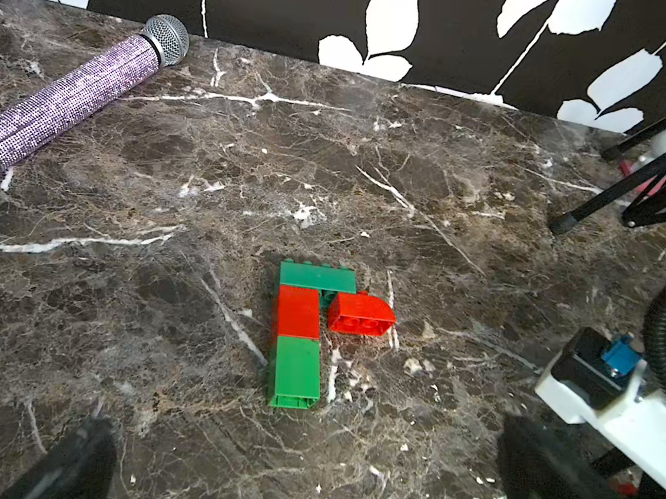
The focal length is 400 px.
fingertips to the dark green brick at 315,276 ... 22.6 cm.
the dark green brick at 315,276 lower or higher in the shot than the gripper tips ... Higher.
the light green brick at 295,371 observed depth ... 27.5 cm.
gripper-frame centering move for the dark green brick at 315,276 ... Right by 1.3 cm and down by 10.2 cm.
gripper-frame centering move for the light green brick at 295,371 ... Left by 0.3 cm and down by 12.9 cm.
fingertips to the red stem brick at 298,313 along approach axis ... 17.1 cm.
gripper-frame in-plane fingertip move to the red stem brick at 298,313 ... Left by 0.1 cm and down by 11.2 cm.
